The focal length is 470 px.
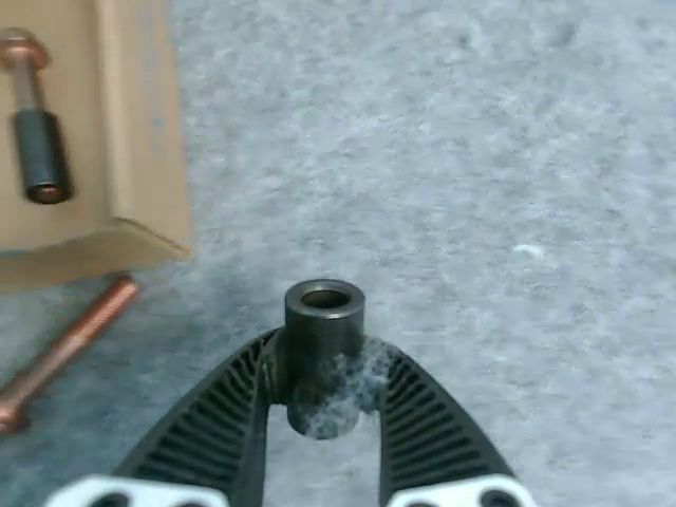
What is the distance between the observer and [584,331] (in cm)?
17.0

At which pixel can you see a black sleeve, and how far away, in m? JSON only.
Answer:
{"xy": [324, 322], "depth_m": 0.104}

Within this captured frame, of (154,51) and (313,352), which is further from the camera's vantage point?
(154,51)

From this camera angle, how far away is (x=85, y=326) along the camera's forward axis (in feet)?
0.594

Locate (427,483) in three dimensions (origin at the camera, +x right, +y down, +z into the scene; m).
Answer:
(0.013, 0.039, 0.080)

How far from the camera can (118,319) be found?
18.7 cm

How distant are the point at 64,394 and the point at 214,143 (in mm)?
114

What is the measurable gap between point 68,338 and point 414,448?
0.491ft

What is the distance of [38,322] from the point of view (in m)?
0.190

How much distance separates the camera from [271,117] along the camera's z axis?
0.201m

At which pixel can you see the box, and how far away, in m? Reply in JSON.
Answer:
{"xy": [132, 138], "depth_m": 0.153}

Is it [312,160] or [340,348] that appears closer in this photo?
[340,348]

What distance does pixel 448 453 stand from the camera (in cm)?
8.6

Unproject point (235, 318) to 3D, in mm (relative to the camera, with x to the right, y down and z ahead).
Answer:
(-44, 25, 183)

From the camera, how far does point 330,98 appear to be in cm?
20.1

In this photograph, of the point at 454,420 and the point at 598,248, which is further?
the point at 598,248

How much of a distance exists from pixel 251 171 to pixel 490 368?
0.120 metres

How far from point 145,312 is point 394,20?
0.160 metres

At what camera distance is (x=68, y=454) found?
17.7 cm
